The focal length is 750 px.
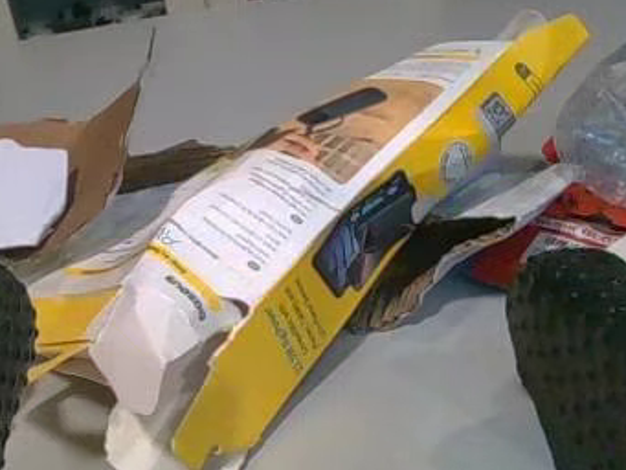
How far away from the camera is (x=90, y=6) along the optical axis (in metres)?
1.14

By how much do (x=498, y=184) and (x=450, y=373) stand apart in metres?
0.10

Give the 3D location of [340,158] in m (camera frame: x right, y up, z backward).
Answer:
(0.008, 0.024, -0.239)

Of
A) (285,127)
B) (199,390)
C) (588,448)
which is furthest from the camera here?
(285,127)

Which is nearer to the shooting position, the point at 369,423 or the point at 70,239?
the point at 369,423

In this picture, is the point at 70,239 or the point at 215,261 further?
the point at 70,239

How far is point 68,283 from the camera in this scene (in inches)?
9.49

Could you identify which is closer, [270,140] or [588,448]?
[588,448]

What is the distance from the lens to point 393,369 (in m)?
0.24

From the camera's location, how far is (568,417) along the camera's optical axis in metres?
0.09

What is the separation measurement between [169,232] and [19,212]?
0.292 ft

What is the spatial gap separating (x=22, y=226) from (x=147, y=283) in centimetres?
9.6

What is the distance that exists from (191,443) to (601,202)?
168mm

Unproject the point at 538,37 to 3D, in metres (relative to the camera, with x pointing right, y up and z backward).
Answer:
(0.077, 0.068, -0.271)

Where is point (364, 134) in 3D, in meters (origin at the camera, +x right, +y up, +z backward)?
(0.016, 0.032, -0.245)

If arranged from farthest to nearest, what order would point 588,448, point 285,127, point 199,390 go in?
point 285,127, point 199,390, point 588,448

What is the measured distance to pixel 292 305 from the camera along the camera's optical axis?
0.21m

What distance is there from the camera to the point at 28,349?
3.81 inches

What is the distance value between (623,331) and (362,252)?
0.15 meters

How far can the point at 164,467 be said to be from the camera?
198mm

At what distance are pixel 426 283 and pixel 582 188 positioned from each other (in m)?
0.07

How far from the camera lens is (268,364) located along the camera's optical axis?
0.693 feet

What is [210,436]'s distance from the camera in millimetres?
199
